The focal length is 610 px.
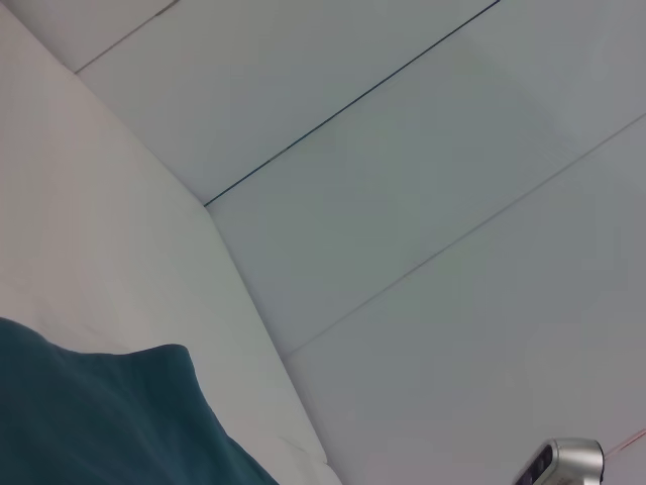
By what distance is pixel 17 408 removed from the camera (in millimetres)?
337

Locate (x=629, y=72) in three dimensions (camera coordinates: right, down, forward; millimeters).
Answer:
(526, -294, 1045)

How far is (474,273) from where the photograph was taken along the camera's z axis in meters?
0.981

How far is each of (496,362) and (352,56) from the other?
0.602 meters

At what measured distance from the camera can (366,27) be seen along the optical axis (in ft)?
3.620

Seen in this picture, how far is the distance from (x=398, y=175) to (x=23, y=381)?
0.852m

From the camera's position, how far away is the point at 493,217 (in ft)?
3.332

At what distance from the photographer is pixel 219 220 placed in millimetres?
1216

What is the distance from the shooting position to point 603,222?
943 millimetres

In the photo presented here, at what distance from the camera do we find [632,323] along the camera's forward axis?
2.802 feet

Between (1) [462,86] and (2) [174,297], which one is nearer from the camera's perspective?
(2) [174,297]

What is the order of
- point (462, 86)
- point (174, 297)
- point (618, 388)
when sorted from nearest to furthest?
1. point (174, 297)
2. point (618, 388)
3. point (462, 86)

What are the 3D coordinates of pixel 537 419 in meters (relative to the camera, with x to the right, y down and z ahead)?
(0.298, 0.234, 0.838)

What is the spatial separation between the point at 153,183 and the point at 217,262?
166 mm

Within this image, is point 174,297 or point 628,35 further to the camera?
point 628,35

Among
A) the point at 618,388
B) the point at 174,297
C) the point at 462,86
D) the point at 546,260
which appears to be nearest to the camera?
the point at 174,297

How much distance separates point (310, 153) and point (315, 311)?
0.334 metres

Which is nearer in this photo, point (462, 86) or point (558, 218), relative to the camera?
point (558, 218)

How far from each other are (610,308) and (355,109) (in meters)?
0.593

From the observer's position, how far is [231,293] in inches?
38.50

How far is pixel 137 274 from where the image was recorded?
2.104 feet

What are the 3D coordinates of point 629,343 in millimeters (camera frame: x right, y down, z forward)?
(424, 131, 843)

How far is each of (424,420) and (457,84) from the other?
621 mm
